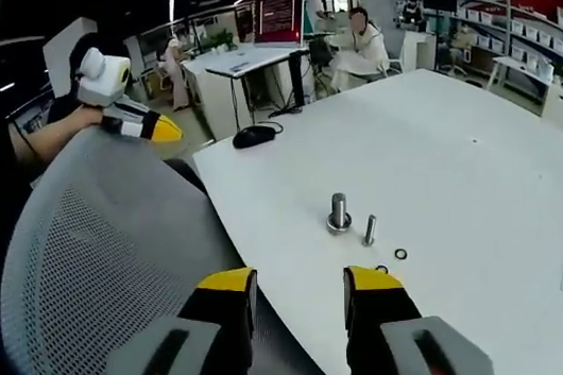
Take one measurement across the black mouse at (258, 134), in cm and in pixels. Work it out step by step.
True size ≈ 11.3 cm
Edge pixels: (233, 142), (275, 129)
Size in pixels = √((275 − 233)² + (142 − 129)²) = 44 px
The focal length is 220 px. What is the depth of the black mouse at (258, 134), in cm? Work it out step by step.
Depth = focal length × true size ÷ size in pixels = 220 × 11.3 ÷ 44 = 56.5 cm
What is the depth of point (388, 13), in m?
3.765
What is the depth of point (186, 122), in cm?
336.9
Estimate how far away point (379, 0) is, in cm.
366.6
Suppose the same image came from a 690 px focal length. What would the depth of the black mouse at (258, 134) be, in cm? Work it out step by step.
Depth = focal length × true size ÷ size in pixels = 690 × 11.3 ÷ 44 = 177.2 cm
